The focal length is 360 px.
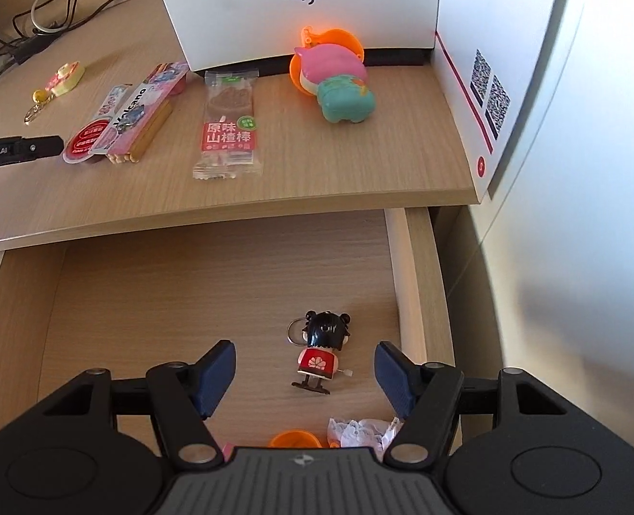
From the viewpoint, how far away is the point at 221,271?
1.067ft

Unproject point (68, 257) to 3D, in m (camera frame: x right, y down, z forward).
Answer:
(-0.291, -0.002, 0.347)

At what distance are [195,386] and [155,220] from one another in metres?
0.17

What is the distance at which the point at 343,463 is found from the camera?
0.178 ft

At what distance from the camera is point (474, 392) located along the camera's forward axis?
0.08 metres

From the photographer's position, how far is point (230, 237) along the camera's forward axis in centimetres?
34.4

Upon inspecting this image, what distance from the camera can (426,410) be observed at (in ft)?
0.23

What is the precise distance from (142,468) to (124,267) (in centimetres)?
33.5

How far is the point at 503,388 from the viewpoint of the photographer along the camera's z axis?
7.8 centimetres

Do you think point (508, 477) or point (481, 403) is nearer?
point (508, 477)

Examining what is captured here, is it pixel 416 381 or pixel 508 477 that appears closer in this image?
pixel 508 477

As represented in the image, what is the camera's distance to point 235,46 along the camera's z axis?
0.853 feet

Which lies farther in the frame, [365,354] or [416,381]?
[365,354]

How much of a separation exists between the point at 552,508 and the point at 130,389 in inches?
3.73

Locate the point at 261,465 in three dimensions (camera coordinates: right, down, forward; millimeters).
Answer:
(-9, 35, 53)

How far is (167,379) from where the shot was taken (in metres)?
0.08

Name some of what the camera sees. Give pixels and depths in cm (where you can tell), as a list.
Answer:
- pink-and-teal toy (338, 87): 22.9 cm
- wooden drawer (420, 285)
- hawthorn bar (228, 131)
- pink Volcano snack (131, 116)
- small doll keychain (322, 352): 27.1 cm
- white lacy wrapper (363, 429)
